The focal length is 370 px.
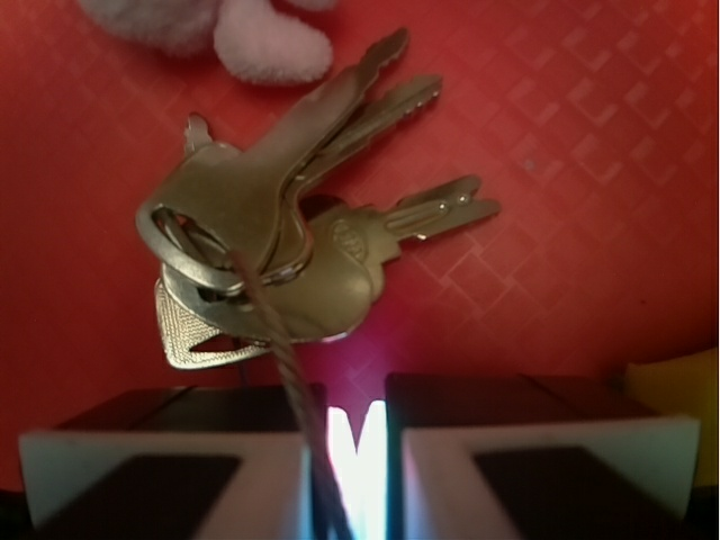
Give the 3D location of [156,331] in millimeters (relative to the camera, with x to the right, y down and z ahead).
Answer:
(-39, 12, 76)

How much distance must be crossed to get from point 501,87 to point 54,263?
102mm

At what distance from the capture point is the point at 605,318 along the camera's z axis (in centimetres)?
6.7

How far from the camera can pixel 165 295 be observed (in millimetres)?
64

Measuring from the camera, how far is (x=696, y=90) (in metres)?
0.066

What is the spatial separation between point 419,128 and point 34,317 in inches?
3.69

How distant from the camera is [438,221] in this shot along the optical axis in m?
0.065

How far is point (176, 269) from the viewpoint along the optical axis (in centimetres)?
5.4

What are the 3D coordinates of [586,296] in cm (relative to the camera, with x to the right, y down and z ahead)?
(4.6, 0.4, 6.7)

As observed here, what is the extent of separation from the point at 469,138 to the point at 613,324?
0.044 metres

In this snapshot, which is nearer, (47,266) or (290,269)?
(290,269)

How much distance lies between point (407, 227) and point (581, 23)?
0.056 metres

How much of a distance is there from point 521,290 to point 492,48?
4.8 cm

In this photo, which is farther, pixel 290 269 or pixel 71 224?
pixel 71 224

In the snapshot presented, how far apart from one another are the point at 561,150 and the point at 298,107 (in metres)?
0.050

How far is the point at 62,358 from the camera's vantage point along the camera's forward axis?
79mm

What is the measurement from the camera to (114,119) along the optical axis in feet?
0.256

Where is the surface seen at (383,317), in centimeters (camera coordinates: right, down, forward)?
(0.8, 0.8, 7.1)

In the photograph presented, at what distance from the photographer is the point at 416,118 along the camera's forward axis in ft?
0.233

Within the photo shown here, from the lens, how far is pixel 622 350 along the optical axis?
6.7 cm
